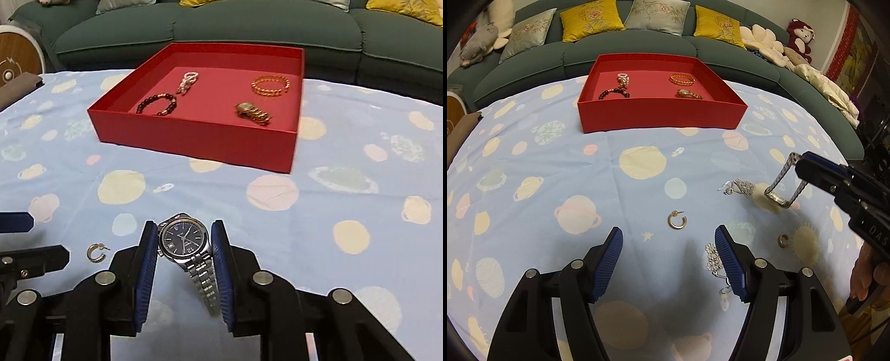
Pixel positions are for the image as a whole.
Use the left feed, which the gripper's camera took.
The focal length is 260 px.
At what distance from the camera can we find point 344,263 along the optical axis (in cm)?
18.6

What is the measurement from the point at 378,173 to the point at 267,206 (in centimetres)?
13.1

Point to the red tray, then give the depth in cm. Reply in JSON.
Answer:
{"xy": [196, 138], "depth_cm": 25.8}

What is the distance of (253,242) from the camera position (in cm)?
20.6

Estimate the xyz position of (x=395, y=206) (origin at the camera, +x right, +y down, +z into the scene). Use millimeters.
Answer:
(171, 28, 216)

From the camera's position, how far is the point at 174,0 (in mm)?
1166

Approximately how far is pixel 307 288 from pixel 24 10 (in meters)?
1.675

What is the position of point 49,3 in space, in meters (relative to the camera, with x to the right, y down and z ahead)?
(-0.878, -0.930, 0.941)

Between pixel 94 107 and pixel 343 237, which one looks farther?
pixel 94 107

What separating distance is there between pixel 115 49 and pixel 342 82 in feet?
3.106

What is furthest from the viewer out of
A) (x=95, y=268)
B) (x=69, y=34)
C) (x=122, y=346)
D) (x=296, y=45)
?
(x=69, y=34)

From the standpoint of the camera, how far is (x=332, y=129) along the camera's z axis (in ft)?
0.990

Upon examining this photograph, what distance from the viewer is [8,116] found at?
401 mm

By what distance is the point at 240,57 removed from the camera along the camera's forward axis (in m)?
0.412

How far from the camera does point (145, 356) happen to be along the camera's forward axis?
0.144m

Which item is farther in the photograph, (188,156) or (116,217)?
(188,156)

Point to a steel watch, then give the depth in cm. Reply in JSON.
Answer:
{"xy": [183, 239], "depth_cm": 12.5}

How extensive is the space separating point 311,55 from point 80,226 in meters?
0.866

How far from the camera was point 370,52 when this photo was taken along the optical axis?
718 mm
